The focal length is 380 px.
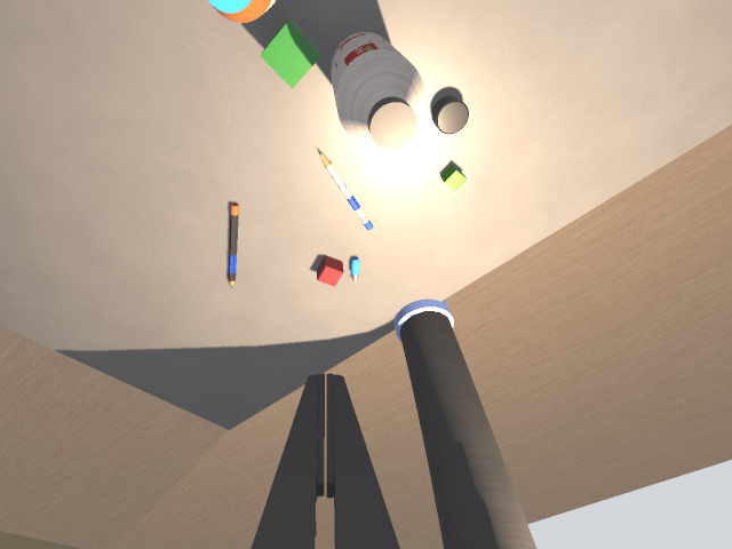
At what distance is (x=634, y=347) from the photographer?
2.280 meters

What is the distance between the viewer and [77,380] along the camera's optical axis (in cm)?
196.4

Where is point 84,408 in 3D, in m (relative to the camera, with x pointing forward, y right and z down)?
(2.121, -1.656, 0.786)

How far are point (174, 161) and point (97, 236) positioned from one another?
0.499 feet

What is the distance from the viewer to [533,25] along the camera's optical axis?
379 mm

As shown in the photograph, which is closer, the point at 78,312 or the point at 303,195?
the point at 303,195

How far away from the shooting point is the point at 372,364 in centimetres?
213.7

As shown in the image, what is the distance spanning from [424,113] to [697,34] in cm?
27.1

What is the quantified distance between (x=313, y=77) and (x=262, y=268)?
0.250m

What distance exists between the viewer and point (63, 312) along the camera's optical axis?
1.723 ft

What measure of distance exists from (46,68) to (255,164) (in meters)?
0.211

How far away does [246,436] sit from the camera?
8.100 ft

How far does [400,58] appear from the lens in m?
0.267

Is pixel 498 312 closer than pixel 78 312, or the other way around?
pixel 78 312

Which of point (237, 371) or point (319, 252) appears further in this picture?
point (237, 371)

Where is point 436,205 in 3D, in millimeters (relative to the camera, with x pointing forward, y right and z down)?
(489, 86, -87)

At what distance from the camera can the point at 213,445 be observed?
2.500 meters
